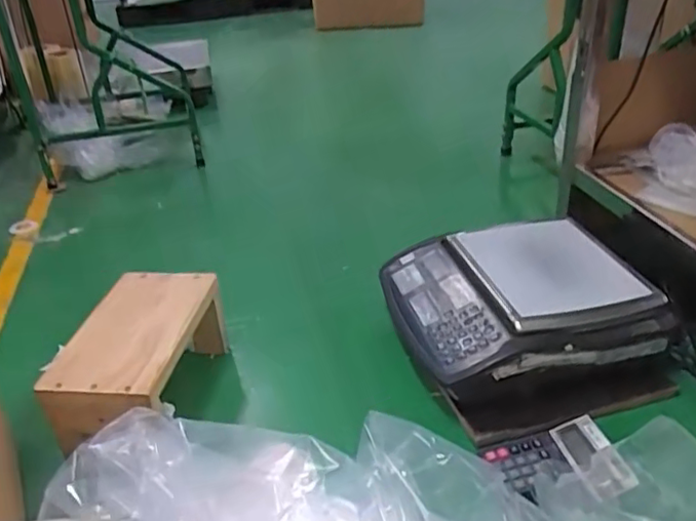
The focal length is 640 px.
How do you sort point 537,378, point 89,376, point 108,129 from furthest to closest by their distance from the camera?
point 108,129, point 537,378, point 89,376

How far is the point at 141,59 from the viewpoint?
2236 millimetres

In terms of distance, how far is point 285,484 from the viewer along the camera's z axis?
0.748m

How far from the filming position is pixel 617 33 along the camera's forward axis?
121.8cm

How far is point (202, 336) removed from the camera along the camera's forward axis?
3.638 ft

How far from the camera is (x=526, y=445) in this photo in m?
0.891

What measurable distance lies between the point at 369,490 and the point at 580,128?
0.881 m

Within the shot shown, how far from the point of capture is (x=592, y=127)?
1261mm

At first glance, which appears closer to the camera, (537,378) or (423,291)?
(537,378)

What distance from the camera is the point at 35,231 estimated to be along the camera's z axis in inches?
62.71

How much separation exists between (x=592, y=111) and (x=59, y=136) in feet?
4.744

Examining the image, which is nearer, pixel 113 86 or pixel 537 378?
pixel 537 378

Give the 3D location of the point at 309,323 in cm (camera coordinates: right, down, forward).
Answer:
(-8.3, 13.7, 138.5)

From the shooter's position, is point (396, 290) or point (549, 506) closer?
point (549, 506)

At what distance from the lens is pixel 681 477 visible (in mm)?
727

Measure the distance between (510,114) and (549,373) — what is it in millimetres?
979

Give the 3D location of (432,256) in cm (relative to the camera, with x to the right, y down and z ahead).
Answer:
(15.0, -0.6, 113.7)

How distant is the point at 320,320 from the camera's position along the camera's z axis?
1.387 meters

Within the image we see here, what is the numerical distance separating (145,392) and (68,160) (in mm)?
1243

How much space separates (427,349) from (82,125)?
137.6cm

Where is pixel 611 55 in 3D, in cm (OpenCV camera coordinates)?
(51.6, -40.2, 126.1)

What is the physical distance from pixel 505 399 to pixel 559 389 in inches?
3.48

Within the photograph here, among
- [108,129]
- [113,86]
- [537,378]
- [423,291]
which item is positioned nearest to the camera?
[537,378]
